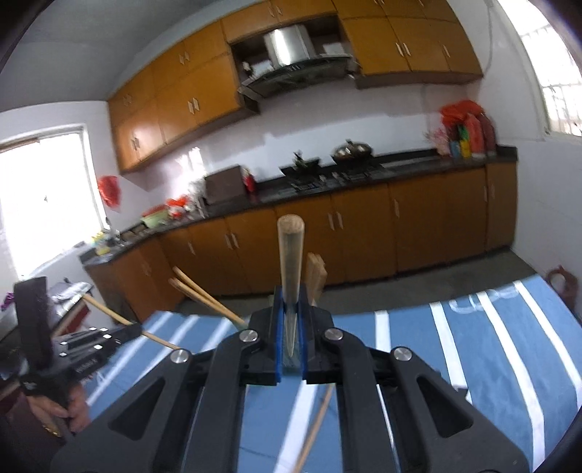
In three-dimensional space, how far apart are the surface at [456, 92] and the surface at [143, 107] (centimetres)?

roughly 297 cm

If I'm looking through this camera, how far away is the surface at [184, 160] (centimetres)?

roughly 208 cm

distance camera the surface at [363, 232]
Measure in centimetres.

roughly 142 cm

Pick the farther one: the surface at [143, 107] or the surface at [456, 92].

the surface at [143, 107]

